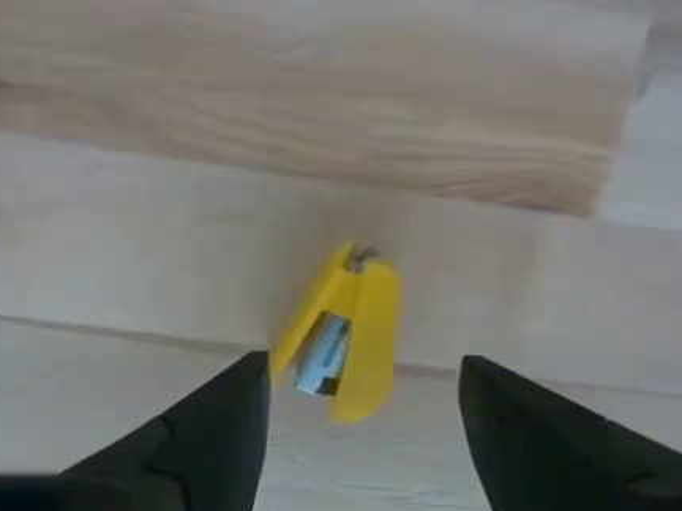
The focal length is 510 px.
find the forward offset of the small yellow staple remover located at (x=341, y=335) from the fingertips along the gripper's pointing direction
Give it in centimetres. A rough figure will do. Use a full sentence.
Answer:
In the gripper's forward direction, the gap from the tips to the small yellow staple remover located at (x=341, y=335) measures 1 cm.
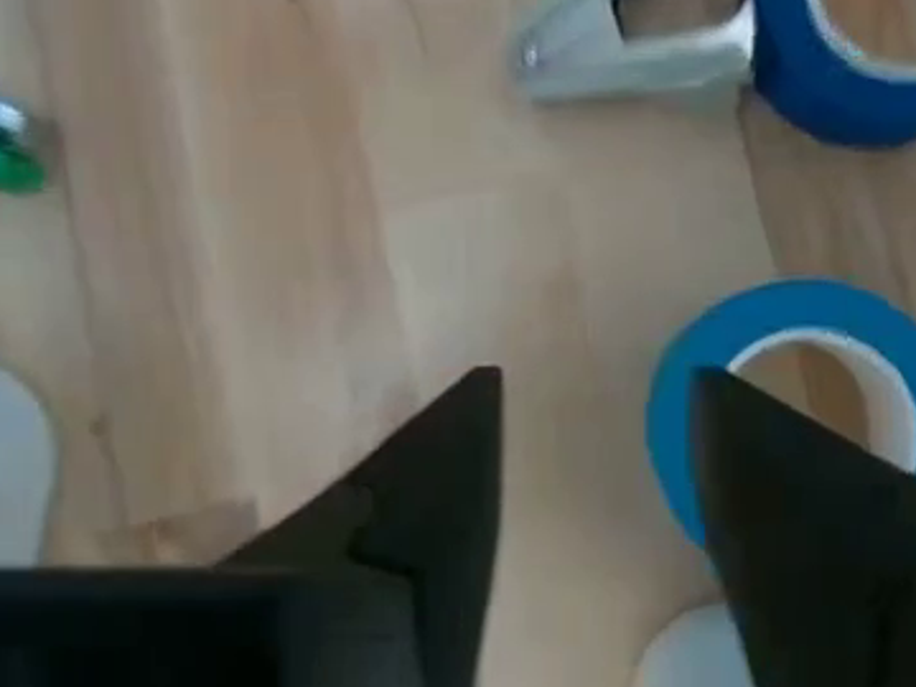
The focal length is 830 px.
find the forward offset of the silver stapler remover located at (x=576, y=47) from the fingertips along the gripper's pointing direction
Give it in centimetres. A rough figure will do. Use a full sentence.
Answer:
In the gripper's forward direction, the gap from the tips to the silver stapler remover located at (x=576, y=47) measures 10 cm.
